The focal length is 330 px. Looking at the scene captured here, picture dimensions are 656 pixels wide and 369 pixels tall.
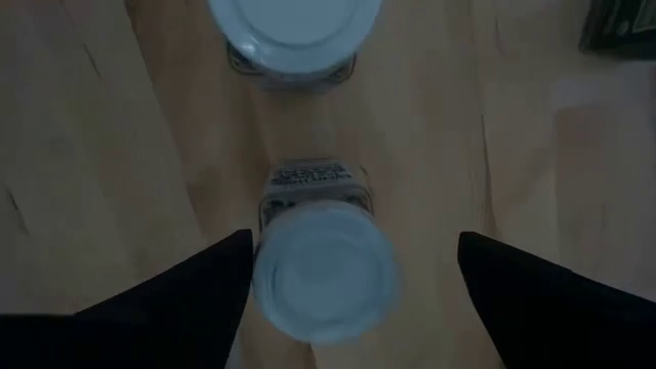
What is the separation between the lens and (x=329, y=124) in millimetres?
196

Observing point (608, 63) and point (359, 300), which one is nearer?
point (359, 300)

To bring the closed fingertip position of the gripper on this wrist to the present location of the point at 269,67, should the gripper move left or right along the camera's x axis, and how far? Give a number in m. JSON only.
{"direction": "left", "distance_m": 0.026}

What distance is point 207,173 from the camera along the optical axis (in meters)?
0.195

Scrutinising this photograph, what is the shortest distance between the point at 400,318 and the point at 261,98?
0.171m

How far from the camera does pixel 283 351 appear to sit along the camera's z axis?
8.92 inches

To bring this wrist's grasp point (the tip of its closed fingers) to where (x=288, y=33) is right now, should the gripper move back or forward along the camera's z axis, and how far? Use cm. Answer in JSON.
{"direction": "back", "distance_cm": 2.5}

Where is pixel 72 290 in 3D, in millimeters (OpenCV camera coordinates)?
(-158, 64, 201)

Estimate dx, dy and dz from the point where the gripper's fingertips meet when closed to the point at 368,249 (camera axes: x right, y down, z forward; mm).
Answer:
(1, 0, -10)

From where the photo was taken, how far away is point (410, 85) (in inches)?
7.73

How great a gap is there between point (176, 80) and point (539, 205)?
0.240 meters

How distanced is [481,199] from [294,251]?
0.163 meters

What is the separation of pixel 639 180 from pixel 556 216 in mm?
63

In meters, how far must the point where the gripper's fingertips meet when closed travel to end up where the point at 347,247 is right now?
0.012

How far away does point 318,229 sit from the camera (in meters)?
0.097

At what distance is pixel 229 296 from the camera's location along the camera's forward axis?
0.281 feet

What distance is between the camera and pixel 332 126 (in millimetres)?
197

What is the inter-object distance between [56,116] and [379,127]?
0.180 metres

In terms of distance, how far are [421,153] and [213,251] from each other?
153 millimetres

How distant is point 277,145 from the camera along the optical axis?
0.196 meters

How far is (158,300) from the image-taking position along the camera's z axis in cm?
6.1

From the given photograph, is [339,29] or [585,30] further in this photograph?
[585,30]

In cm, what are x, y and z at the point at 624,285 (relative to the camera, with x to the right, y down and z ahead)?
(22.0, 7.4, 24.6)

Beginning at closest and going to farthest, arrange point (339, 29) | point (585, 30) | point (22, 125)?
point (339, 29) < point (22, 125) < point (585, 30)

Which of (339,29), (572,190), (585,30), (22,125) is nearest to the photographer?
(339,29)

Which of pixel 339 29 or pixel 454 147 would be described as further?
pixel 454 147

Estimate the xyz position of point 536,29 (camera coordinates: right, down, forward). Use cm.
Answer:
(12.3, -9.4, 19.7)
